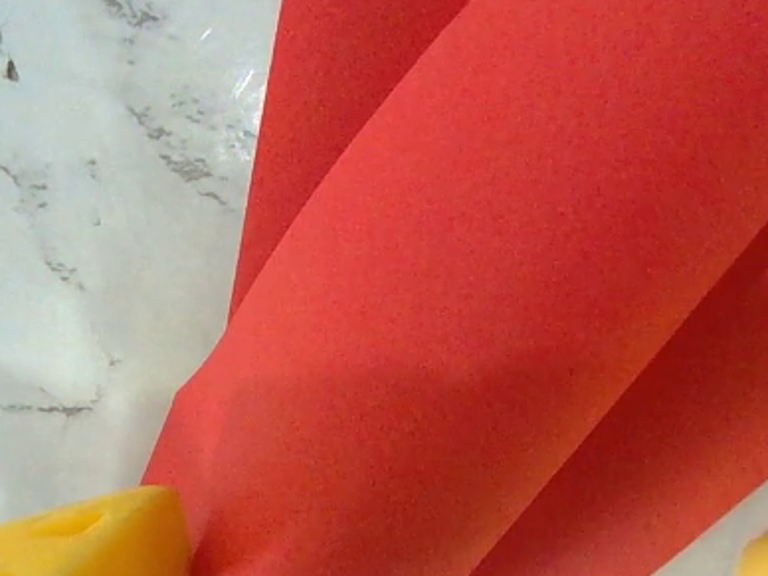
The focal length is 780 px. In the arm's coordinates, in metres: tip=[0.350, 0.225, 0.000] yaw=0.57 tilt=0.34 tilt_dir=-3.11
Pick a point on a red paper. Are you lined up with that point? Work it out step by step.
Red paper: at (592, 141)
Where the gripper would land: (485, 532)
Error right in the picture ≈ 0.013 m
Error up in the picture ≈ 0.050 m
Picture right, in the arm's axes = (cos(yaw), sin(yaw)) = (cos(0.57), sin(0.57)) = (0.842, 0.540)
Picture up, in the arm's axes = (-sin(yaw), cos(yaw)) = (-0.540, 0.842)
Move = error right × picture right + error up × picture up = 0.013 × (0.842, 0.540) + 0.050 × (-0.540, 0.842) = (-0.016, 0.049) m
New position = tip + move = (0.350, 0.225) + (-0.016, 0.049) = (0.334, 0.274) m
Length of the move = √((-0.016)² + 0.049²) = 0.052 m
Lined up (within 0.02 m)? 0.052 ≥ 0.02, so no
